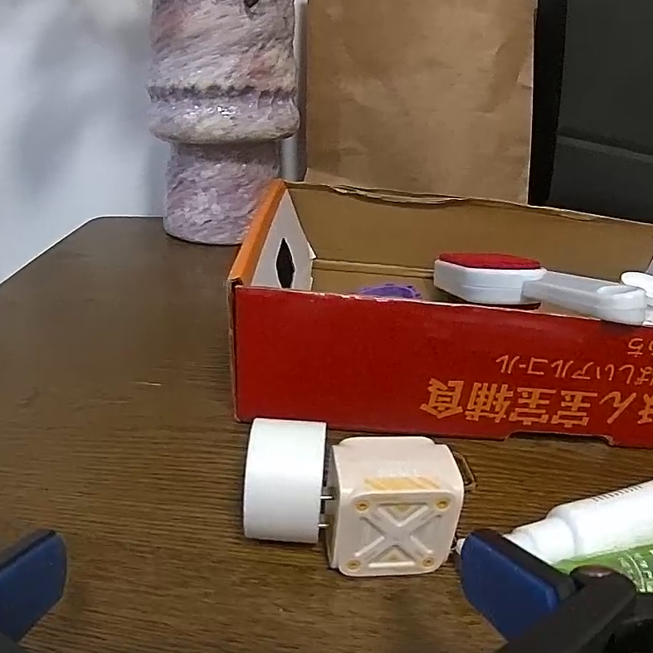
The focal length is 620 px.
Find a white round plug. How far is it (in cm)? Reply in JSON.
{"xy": [281, 480], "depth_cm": 20.1}
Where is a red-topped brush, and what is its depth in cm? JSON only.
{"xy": [484, 273], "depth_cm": 34.6}
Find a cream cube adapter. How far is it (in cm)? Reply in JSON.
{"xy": [393, 518], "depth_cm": 20.0}
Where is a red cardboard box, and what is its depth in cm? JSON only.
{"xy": [518, 385], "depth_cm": 26.8}
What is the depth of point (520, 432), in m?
0.290
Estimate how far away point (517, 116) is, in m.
0.476
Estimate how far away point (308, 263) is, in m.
0.459
